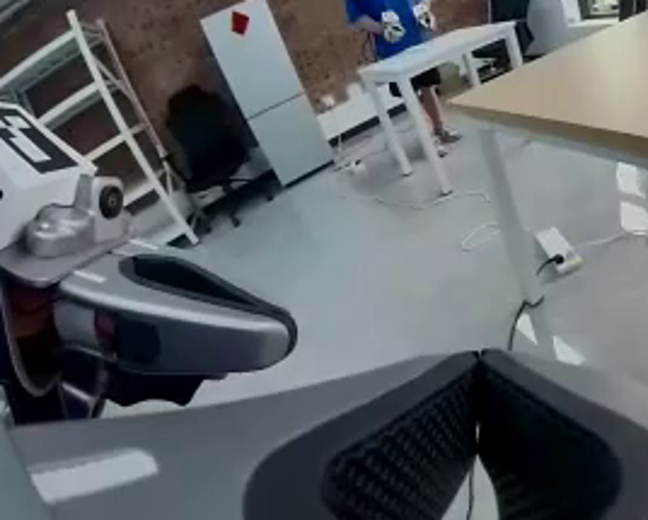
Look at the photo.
Q1. Estimate how far pixel x=390, y=3 lies from pixel x=458, y=136 in the physical scene. Use meters. Tell me briefly.
A1. Somewhere around 1.03 metres.

Q2. Roughly how far is pixel x=158, y=54 from pixel x=588, y=211 in the actual scene? Use meters. Tell me briefly.
A2. It's about 3.45 metres.

Q3. How far is pixel x=569, y=218 from where the picture was taken? Use meters. Tell me briefly.
A3. I'd say 1.21 metres.

